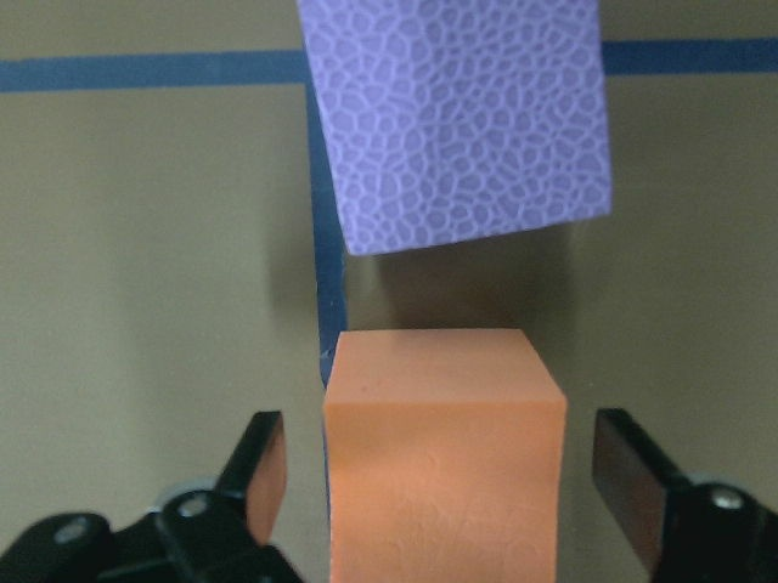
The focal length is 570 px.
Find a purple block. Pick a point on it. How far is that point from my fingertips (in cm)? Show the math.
Where the fingertips would meet: pixel (439, 427), depth: about 15.9 cm
Purple block: pixel (463, 106), depth: about 11.6 cm
Ahead = object depth - fingertip depth = 11.6 - 15.9 = -4.3 cm
Right of the fingertips: about 0.2 cm
Down from the fingertips: about -7.6 cm
Total distance = sqrt(ahead^2 + right^2 + down^2) = sqrt((-4.3)^2 + 0.2^2 + (-7.6)^2) = 8.7 cm
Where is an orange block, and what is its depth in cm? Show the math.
Position in the image: (444, 419)
Opposite edges: (328, 456), (561, 456)
Apparent size = 561 - 328 = 233 px
Actual size: about 5.7 cm
Depth = focal length * actual size / apparent size = 570 * 5.7 / 233 = 13.9 cm
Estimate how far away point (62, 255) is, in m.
0.190
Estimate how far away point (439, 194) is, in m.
0.121
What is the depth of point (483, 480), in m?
0.142
